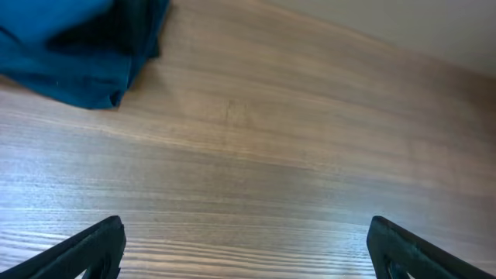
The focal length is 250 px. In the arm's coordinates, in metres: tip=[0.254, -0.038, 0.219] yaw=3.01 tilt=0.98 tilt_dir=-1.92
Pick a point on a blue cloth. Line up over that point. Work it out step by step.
Blue cloth: pixel (78, 45)
Spot straight below the gripper: (186, 257)
Error right in the picture ~ -0.164 m
Error up in the picture ~ 0.232 m
Picture right, in the arm's axes = (cos(yaw), sin(yaw)) = (cos(3.01), sin(3.01)) = (-0.991, 0.131)
Picture up, in the arm's axes = (-sin(yaw), cos(yaw)) = (-0.131, -0.991)
Move = error right * picture right + error up * picture up = -0.164 * (-0.991, 0.131) + 0.232 * (-0.131, -0.991) = (0.132, -0.251) m
Target = tip + move = (0.254, -0.038) + (0.132, -0.251) = (0.386, -0.289) m
Length of the move = sqrt(0.132**2 + (-0.251)**2) = 0.284 m
Lined up already (within 0.02 m)? 0.284 >= 0.02, so no
